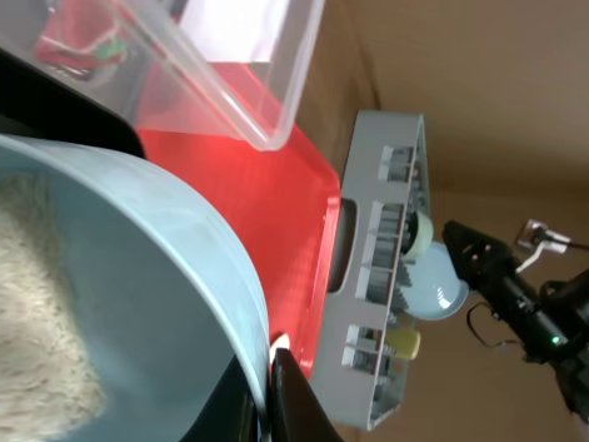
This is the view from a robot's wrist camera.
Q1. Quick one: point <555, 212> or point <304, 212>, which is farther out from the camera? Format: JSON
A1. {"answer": "point <555, 212>"}

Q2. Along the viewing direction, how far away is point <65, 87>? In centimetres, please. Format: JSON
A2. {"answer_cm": 14.7}

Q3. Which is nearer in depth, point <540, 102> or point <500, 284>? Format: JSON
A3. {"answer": "point <500, 284>"}

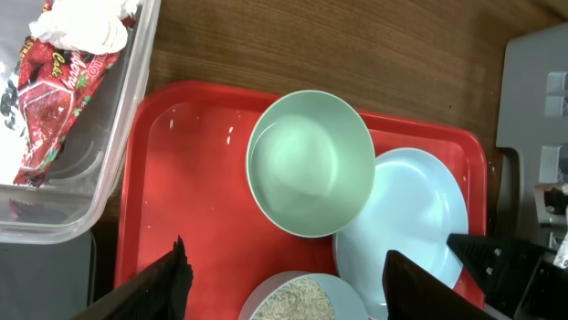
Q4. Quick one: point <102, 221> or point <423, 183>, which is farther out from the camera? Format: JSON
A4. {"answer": "point <423, 183>"}

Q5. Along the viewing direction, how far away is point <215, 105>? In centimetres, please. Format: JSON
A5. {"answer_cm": 25.8}

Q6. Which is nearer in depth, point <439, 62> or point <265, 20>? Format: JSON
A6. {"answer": "point <265, 20>"}

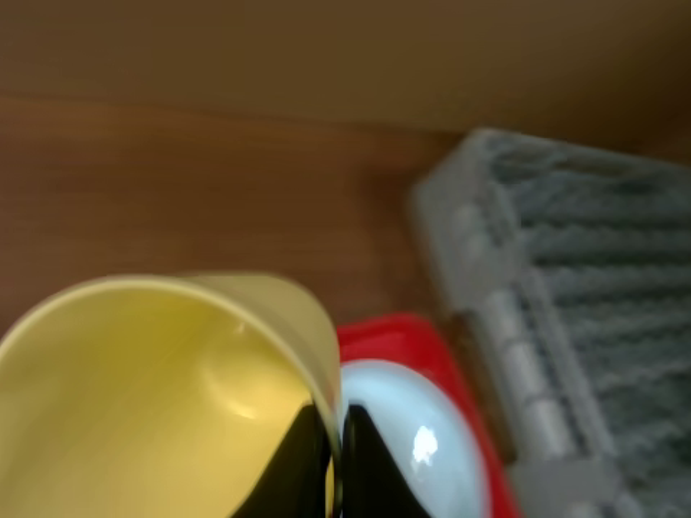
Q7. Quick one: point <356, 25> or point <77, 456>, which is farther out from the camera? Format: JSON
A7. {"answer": "point <356, 25>"}

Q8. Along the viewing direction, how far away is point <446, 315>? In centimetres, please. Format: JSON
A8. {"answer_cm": 48.7}

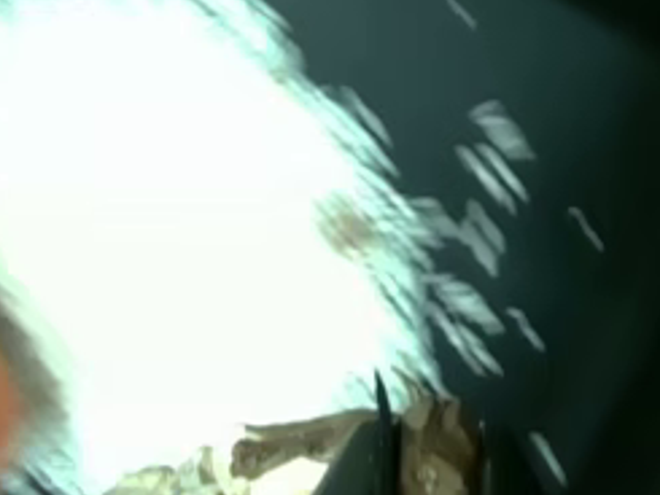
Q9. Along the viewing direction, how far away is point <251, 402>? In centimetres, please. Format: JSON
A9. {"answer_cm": 19.9}

